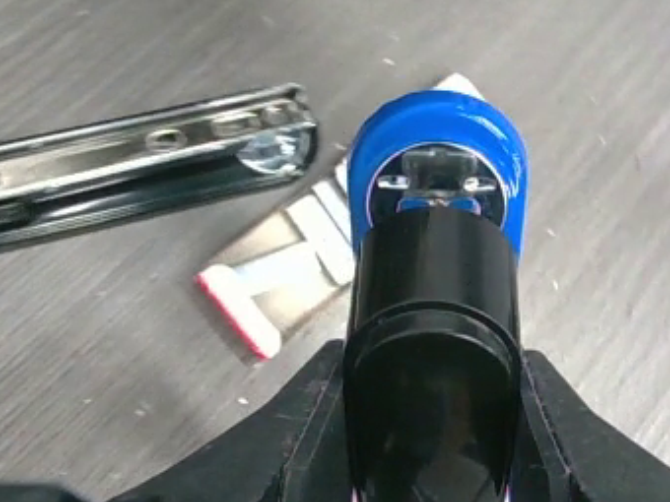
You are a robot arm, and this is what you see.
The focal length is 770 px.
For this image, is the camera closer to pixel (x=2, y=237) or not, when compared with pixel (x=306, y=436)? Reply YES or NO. NO
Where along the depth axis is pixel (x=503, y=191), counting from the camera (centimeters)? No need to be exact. 15 cm
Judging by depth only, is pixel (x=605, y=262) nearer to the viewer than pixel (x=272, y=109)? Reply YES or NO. NO
